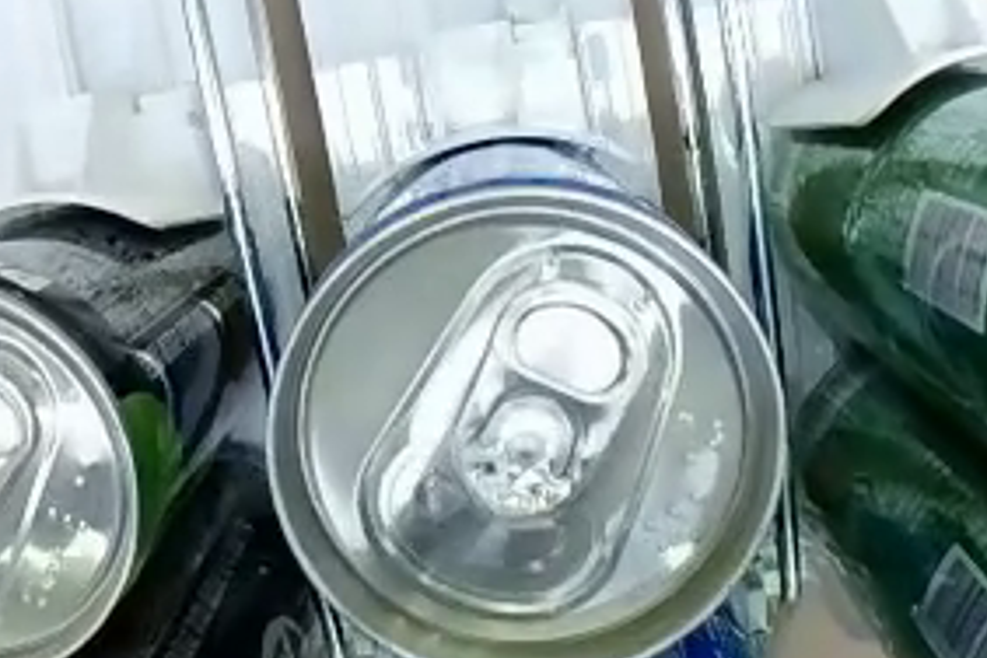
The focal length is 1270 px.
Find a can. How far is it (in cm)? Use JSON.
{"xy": [530, 435], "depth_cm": 12.3}
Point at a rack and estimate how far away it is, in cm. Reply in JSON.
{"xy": [722, 50], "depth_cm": 23.9}
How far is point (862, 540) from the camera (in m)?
0.21
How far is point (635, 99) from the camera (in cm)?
24.3
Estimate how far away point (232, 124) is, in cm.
24.6
